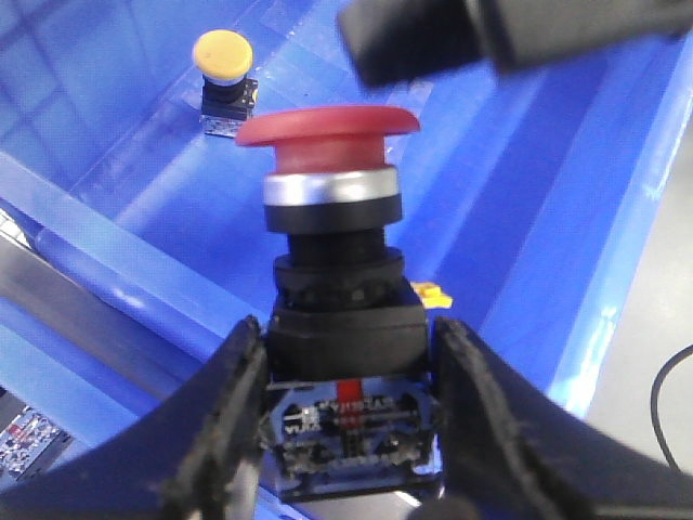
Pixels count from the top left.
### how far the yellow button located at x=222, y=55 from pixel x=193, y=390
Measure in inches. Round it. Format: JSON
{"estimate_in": 12}

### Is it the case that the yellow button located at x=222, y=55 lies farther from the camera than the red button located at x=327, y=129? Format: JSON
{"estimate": true}

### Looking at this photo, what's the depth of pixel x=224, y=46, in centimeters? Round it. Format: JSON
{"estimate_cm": 35}

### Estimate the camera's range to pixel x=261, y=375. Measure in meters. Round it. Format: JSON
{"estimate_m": 0.10}

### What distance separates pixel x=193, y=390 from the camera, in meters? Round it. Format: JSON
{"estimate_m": 0.09}

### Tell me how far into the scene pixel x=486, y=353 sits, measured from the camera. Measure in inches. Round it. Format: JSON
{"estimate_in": 4}

